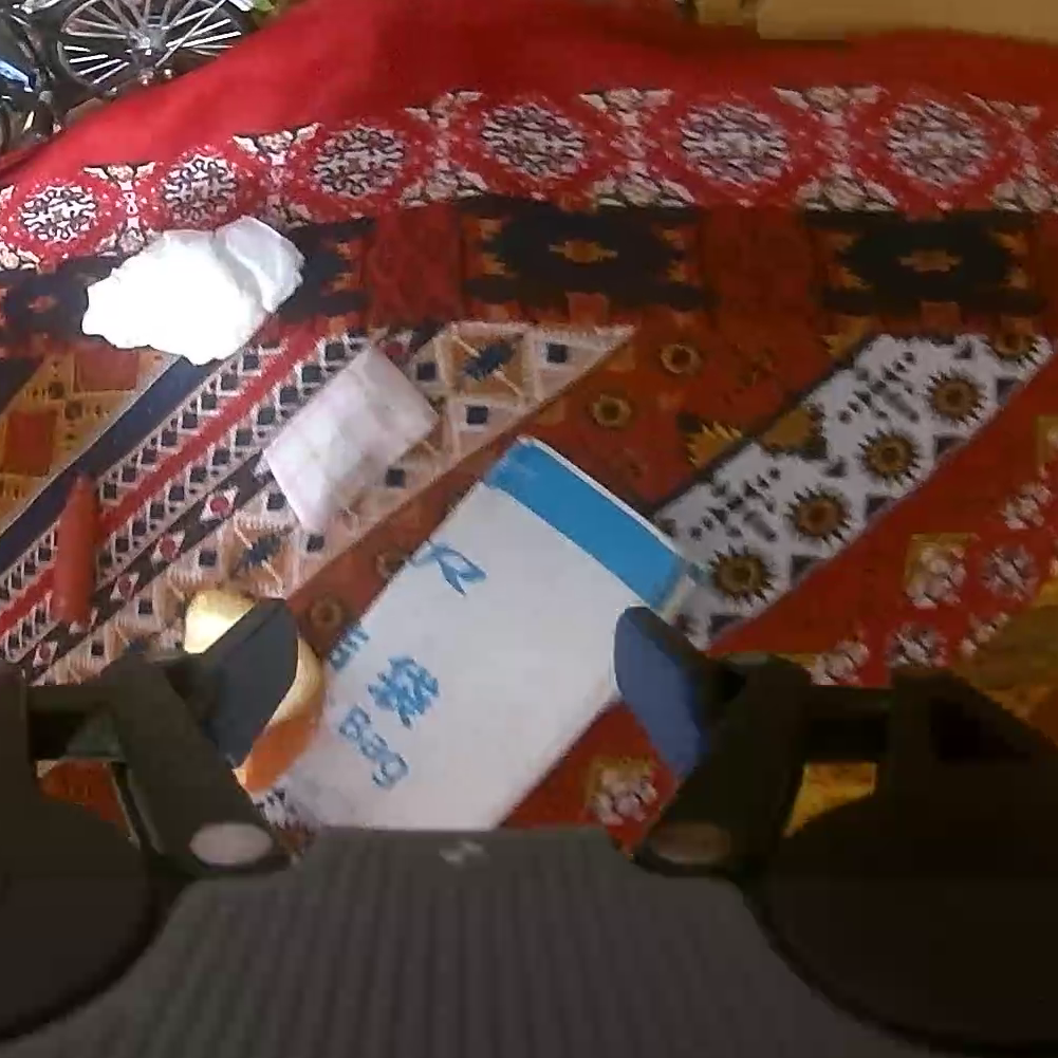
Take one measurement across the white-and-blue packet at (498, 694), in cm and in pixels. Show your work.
Real size ≈ 6.0 cm
Endpoints: (383, 594), (564, 752)
Size in the image = √((564 - 383)² + (752 - 594)²) = 240 px
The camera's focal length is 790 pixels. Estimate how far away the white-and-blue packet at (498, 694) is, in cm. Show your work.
Depth = focal length × real size / size in the image = 790 × 6.0 / 240 = 19.8 cm
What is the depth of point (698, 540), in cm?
17.8
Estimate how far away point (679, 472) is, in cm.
18.1
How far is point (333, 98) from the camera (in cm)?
20.8
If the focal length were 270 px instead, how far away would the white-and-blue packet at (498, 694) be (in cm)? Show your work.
Depth = focal length × real size / size in the image = 270 × 6.0 / 240 = 6.8 cm
